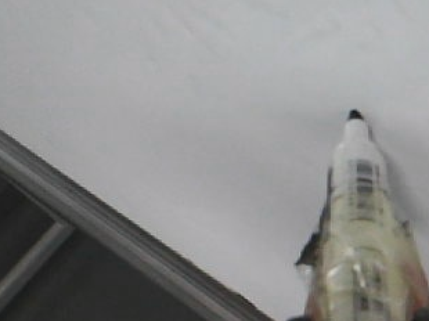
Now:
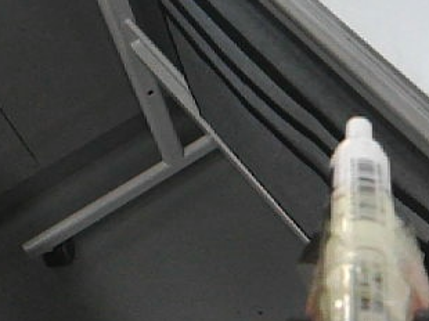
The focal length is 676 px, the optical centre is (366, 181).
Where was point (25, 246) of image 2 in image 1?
out of view
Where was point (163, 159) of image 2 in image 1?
[58, 220]
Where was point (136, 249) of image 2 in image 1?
out of view
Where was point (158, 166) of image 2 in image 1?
[53, 229]
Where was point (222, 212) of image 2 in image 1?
hidden
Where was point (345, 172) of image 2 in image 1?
moved
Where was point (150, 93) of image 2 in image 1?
hidden
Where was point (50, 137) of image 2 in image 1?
out of view
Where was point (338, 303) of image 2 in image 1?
moved
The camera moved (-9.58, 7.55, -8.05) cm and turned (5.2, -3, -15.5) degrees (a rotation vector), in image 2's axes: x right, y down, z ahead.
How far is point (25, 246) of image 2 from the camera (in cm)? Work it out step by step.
Match in image 1: out of view, so can't triangulate
Depth ≈ 114.7 cm
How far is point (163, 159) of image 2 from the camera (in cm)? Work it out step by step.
Match in image 1: (58, 220)
Lens distortion: small
Corrected for the turn = (58, 220) rotated by (-5.2, 3, 15.5) degrees = (91, 202)
Disparity in x = 91 - 163 = -72 px
Pixels from centre = 91 - 366 = -275 px
Depth = (focal length · move right - pixels from centre · move ahead) / disparity = (676 · (-9.58) - (-275) · (-8.05)) / (-72) = (-6476.08 - 2213.75) / (-72) = -8689.83 / (-72) = 120.7 cm
